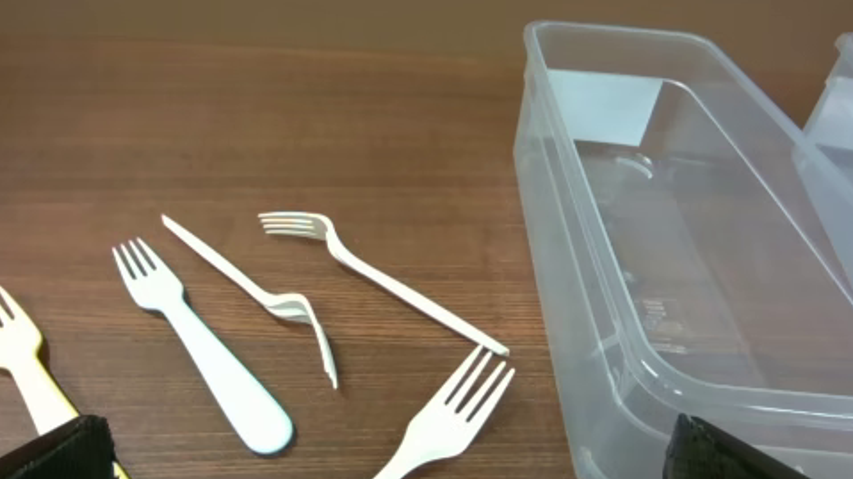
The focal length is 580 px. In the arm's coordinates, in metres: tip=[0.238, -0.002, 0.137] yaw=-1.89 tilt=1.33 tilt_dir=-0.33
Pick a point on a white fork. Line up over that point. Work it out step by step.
White fork: at (428, 435)
Going straight down, the gripper lands: below the image
Error right in the image: about 0.025 m
Error up in the image: about 0.094 m
Image right, in the arm's axes = (cos(yaw), sin(yaw)) = (cos(-1.89), sin(-1.89)) = (-0.314, -0.949)
Image up, in the arm's axes = (-sin(yaw), cos(yaw)) = (0.949, -0.314)
Move = error right * image right + error up * image up = 0.025 * (-0.314, -0.949) + 0.094 * (0.949, -0.314) = (0.081, -0.053) m
Goal = tip + move = (0.238, -0.002) + (0.081, -0.053) = (0.319, -0.055) m
Length of the move = sqrt(0.081^2 + (-0.053)^2) = 0.097 m
Lined up before the move (within 0.02 m)? 0.097 >= 0.02, so no
